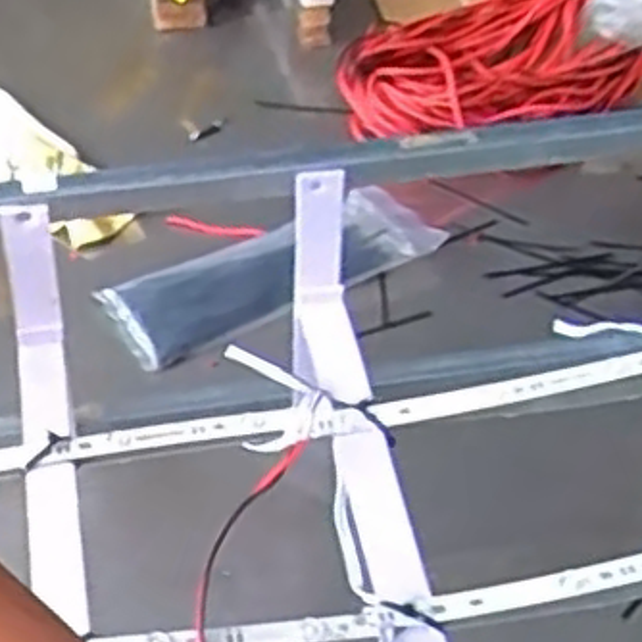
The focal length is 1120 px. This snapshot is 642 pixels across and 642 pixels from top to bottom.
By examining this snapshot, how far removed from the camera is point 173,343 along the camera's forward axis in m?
0.862

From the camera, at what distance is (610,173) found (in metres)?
1.058

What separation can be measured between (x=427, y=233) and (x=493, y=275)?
0.063m

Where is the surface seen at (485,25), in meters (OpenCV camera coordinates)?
(0.154, -0.279, 1.124)

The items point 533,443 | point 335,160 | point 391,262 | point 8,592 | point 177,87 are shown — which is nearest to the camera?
point 8,592

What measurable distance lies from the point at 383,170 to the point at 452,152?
1.67 inches

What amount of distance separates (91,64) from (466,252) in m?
0.557

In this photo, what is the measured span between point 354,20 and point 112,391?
60.1 cm

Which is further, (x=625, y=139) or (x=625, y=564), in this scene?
(x=625, y=139)

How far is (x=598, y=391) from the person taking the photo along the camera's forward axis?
68.3 cm

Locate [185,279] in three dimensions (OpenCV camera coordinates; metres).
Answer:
(-0.108, -0.032, 0.891)

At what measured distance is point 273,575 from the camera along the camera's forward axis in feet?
2.431

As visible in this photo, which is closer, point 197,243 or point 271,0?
point 197,243

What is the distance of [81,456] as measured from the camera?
2.058 feet

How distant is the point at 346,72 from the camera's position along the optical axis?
3.621 ft

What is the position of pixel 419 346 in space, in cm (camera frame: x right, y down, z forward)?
(7.5, 2.1, 86.6)

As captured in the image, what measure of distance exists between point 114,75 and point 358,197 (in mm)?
439

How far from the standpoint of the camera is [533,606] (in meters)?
0.566

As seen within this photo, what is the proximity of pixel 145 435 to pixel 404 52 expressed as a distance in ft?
1.909

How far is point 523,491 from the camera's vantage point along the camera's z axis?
84.1 centimetres

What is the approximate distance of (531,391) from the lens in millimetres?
675

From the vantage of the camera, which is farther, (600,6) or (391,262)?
(600,6)

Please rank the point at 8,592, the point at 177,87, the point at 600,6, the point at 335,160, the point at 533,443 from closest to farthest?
the point at 8,592 < the point at 335,160 < the point at 533,443 < the point at 600,6 < the point at 177,87
